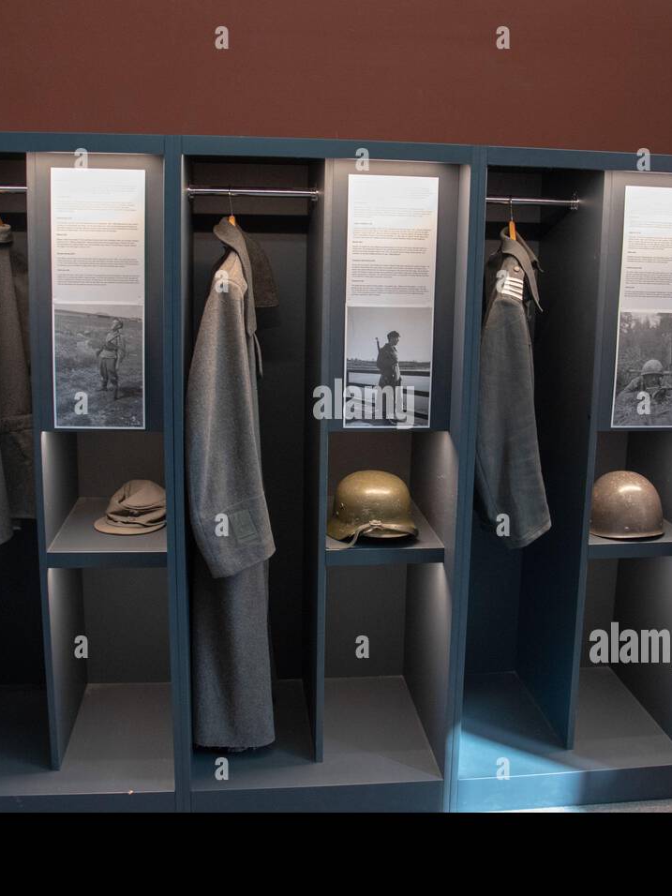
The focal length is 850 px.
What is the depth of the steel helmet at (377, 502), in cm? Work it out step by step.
Endpoints: (327, 527), (417, 528)
Real size ≈ 33.1 cm
Apparent size = sqrt((417 - 327)^2 + (528 - 527)^2) = 90 px
Distance from the camera = focal length * real size / apparent size = 850 * 33.1 / 90 = 312.6 cm
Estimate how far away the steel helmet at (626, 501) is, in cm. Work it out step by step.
Endpoints: (590, 507), (662, 507)
Real size ≈ 27.1 cm
Apparent size = 662 - 590 = 72 px
Distance from the camera = focal length * real size / apparent size = 850 * 27.1 / 72 = 319.9 cm
